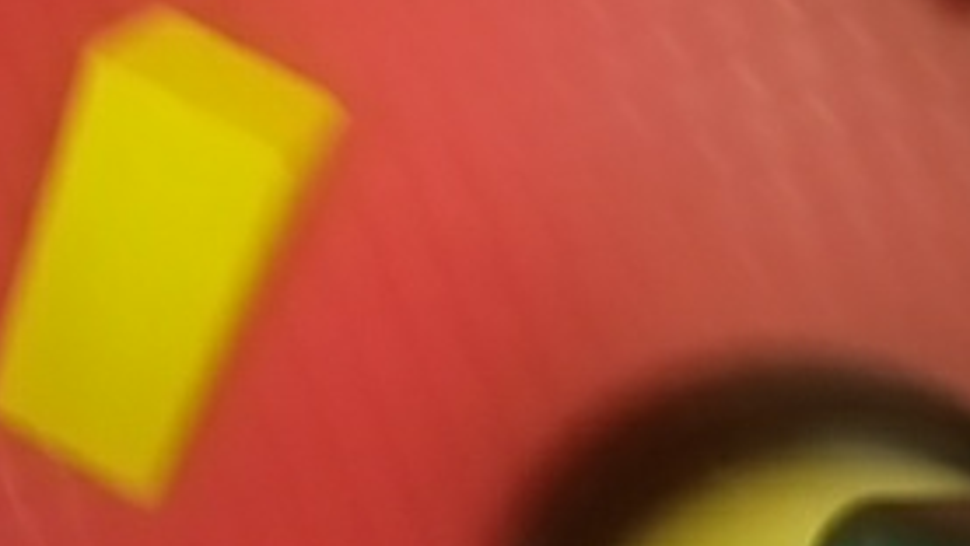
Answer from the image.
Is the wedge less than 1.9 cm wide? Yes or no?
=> No.
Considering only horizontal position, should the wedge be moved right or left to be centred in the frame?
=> Right.
